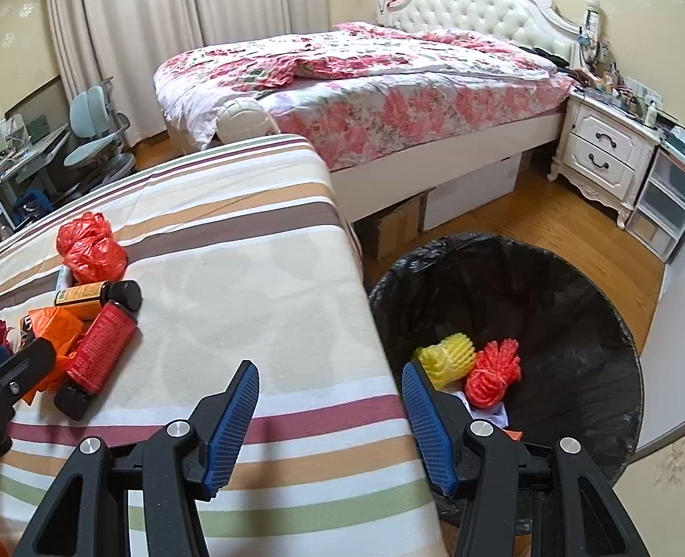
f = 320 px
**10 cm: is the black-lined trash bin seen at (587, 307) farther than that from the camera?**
Yes.

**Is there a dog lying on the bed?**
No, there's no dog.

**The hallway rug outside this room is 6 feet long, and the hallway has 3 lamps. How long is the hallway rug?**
The hallway rug is 6 feet long.

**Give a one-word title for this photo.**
Bedroom

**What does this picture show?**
A robot gripper is held near a striped cloth-covered surface and a lined trash bin in a bedroom.

